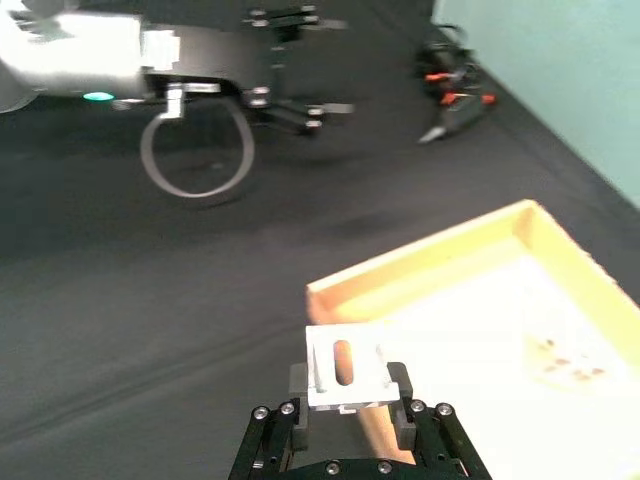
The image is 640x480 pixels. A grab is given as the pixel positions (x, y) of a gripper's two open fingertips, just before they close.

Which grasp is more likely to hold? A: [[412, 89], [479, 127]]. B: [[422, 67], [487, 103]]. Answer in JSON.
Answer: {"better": "A", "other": "finger_hits_object"}

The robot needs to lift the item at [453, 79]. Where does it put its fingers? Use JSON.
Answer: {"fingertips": [[414, 80], [492, 88]]}

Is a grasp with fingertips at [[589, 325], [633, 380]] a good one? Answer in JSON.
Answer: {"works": false, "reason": "misses"}

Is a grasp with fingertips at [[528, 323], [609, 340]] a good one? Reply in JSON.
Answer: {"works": false, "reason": "misses"}

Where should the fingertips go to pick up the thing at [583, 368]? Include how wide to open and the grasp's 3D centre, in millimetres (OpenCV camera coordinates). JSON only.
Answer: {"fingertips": [[555, 341], [597, 398]], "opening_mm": 42, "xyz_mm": [180, 90, 273]}

